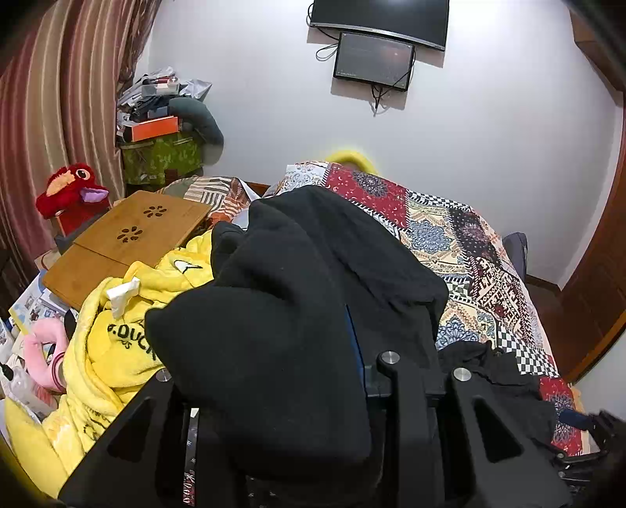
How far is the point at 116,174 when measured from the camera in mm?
1069

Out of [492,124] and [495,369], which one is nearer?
[495,369]

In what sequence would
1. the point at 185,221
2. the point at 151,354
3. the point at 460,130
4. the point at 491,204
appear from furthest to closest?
the point at 491,204 → the point at 460,130 → the point at 185,221 → the point at 151,354

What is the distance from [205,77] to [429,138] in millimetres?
1462

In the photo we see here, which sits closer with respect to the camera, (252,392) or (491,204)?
(252,392)

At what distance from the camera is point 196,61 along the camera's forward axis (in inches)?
43.04

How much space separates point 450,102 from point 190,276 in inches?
55.83

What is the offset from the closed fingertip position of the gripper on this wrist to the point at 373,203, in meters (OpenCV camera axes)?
(0.151, -0.157, 0.458)

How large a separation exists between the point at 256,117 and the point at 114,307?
1385 millimetres

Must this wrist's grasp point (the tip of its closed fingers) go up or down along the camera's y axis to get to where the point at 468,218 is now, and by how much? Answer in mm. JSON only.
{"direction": "up", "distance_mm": 137}

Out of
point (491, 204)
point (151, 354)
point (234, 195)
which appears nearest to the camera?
point (151, 354)

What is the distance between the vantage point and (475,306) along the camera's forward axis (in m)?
0.354

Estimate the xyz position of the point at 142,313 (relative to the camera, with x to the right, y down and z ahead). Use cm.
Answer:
(-24.9, 9.1, 27.4)

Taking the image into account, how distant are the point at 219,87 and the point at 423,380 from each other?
170.6 cm

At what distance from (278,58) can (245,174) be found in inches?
31.69

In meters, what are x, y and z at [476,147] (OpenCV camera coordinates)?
(0.940, -0.603, 1.055)

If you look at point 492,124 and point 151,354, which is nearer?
point 151,354

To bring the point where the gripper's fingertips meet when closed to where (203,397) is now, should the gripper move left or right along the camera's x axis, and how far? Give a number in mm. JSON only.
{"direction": "left", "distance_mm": 33}

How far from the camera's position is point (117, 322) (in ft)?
0.776

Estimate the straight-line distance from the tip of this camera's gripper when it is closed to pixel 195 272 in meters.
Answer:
0.322

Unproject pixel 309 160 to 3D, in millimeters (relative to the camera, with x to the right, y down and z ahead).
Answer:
(-28, -551, 1375)

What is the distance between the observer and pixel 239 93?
3.967ft

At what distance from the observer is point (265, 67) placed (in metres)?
1.090

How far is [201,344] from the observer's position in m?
0.064

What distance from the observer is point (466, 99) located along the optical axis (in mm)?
922

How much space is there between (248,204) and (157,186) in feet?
2.471

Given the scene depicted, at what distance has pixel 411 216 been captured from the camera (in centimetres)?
62.6
